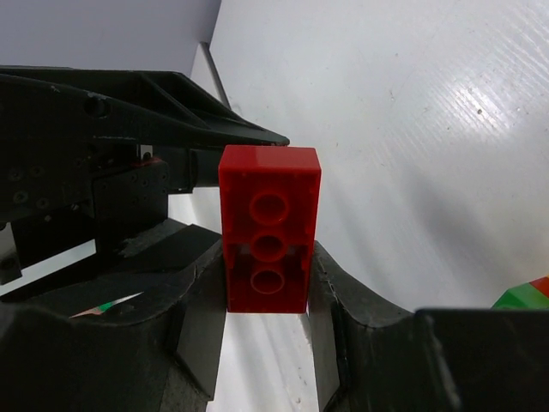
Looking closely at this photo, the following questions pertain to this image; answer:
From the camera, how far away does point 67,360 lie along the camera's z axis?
0.135ft

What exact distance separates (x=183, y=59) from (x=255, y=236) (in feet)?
2.300

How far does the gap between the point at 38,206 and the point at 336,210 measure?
256 mm

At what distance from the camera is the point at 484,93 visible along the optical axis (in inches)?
8.28

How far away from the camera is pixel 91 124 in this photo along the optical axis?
0.130 m

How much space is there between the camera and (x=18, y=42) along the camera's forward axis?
58.5cm

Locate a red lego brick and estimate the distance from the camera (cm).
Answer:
[268,227], 11.4 cm

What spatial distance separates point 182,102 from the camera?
0.587ft

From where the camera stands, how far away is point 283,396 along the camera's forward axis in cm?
47.9

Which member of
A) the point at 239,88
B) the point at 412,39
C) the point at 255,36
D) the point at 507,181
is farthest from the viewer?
the point at 239,88

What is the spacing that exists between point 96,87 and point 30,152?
0.038 metres

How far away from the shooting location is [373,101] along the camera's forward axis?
292 mm

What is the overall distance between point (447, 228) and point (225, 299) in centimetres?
17.8

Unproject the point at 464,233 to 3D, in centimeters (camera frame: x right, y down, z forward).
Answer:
(12.4, 2.0, 22.7)

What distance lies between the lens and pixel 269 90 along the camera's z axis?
45.3cm

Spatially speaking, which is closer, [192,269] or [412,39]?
[192,269]

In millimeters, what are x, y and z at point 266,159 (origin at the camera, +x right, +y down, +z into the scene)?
(-5, -14, 109)

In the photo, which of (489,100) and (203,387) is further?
(489,100)
